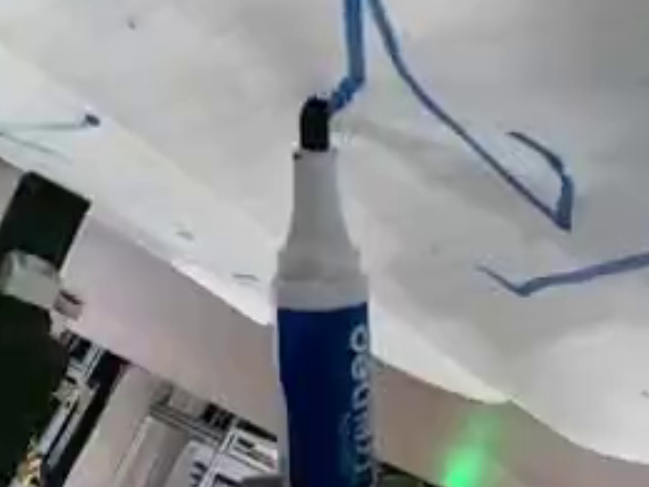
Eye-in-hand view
**Question:** Compute the depth of point (x=278, y=143) in camera coordinates. Answer in millimetres. Answer in JSON.
**Answer:** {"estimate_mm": 159}

**Question:** Answer this for the image: point (x=602, y=211) closer to the camera than point (x=405, y=183)? Answer in JSON.
**Answer:** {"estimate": true}

**Question:** I want to know how far point (x=250, y=305) is from the camera. Answer in millimetres. Answer in JSON.
**Answer:** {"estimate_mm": 347}

**Question:** I'm trying to tell which is farther from the camera, point (x=143, y=290) or point (x=358, y=433). Answer in JSON.
**Answer:** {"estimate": "point (x=143, y=290)"}

**Question:** Quick one: depth of point (x=370, y=238) (millimetres)? Answer in JSON.
**Answer:** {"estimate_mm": 184}

**Question:** How far off is point (x=143, y=290) from point (x=405, y=183) (millimetres)? Answer in JSON.
**Answer:** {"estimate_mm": 391}

